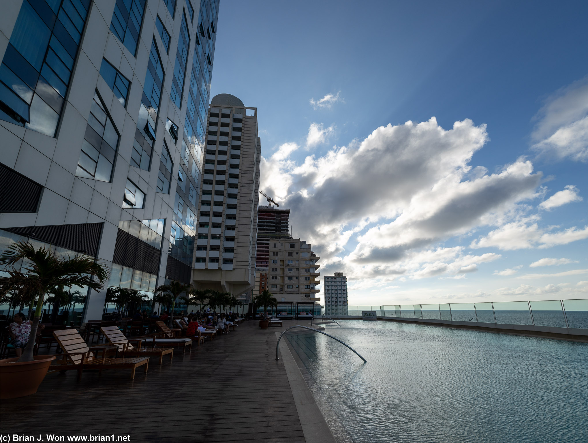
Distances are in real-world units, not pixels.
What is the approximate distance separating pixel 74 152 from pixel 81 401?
11.3 metres

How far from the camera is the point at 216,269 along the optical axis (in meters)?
49.3

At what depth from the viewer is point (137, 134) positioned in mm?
18281

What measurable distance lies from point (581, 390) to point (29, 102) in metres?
18.7

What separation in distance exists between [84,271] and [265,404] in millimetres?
4835

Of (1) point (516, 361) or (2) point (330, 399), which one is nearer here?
(2) point (330, 399)

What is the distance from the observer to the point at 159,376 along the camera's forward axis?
256 inches

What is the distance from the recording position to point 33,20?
998 centimetres

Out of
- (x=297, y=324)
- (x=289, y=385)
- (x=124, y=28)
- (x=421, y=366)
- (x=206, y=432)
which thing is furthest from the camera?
(x=297, y=324)

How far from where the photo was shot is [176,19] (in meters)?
23.8

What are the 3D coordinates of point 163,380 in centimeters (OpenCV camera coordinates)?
(-281, 342, 619)

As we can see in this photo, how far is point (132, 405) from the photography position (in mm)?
4500

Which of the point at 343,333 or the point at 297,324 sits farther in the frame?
the point at 297,324

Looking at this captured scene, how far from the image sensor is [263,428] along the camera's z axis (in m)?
3.78

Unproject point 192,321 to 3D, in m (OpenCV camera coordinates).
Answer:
(-4.68, 4.62, 13.26)

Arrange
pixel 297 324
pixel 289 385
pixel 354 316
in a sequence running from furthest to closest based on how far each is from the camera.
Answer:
pixel 354 316 > pixel 297 324 > pixel 289 385

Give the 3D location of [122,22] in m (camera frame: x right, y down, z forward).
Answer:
(-9.44, -10.92, 15.78)

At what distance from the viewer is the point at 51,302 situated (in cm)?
1197

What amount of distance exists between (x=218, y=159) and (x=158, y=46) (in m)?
36.4

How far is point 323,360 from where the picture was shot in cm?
1104

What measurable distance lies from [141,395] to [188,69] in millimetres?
30264

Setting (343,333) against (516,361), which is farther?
(343,333)

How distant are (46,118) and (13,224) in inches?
162
